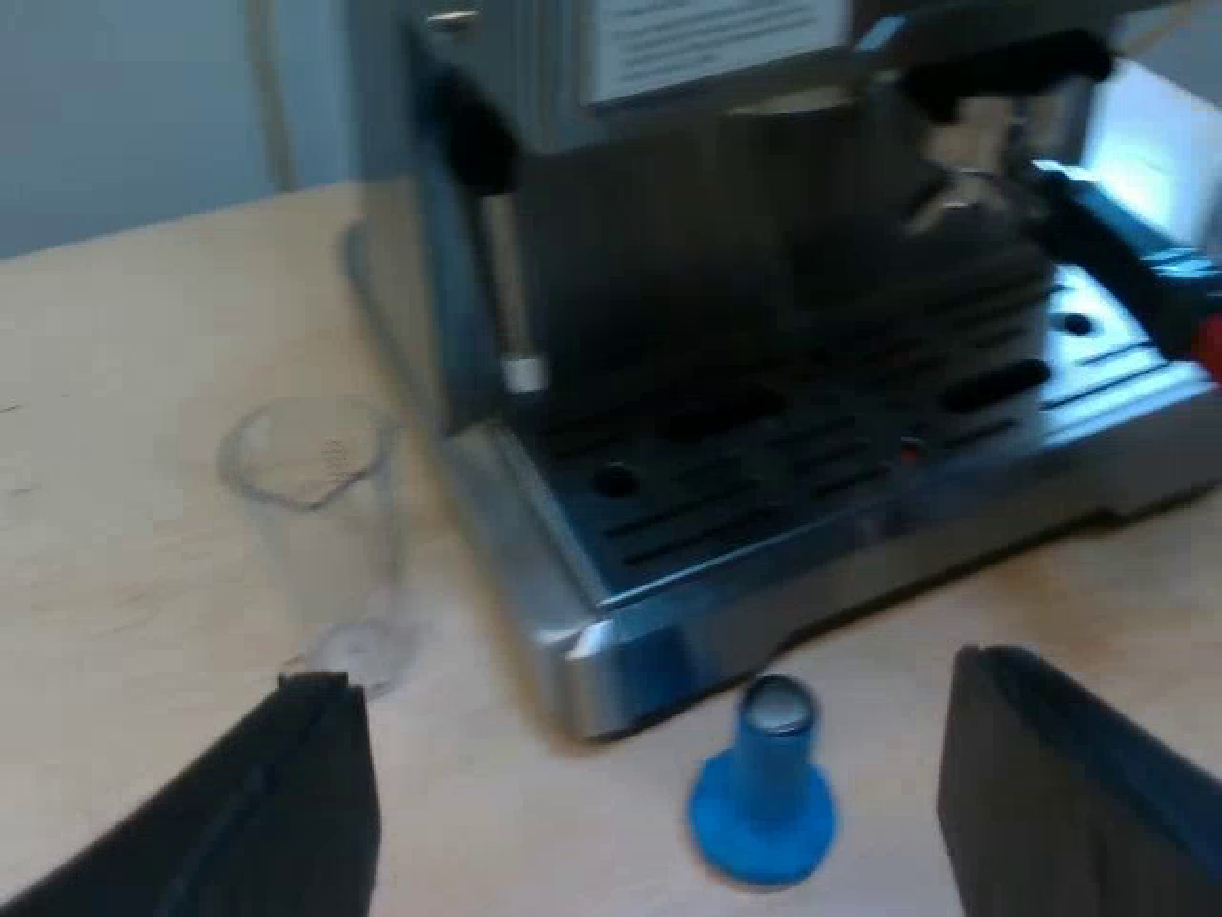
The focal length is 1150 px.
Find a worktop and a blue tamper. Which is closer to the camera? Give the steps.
Worktop: at (115, 383), depth ~ 58.7 cm
Blue tamper: at (764, 793), depth ~ 36.7 cm
Comparison: 36.7 < 58.7
Answer: blue tamper
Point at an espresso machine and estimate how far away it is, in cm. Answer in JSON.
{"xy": [764, 287], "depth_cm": 49.8}
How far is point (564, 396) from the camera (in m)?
0.482
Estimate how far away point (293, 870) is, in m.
0.095
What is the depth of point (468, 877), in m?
0.390
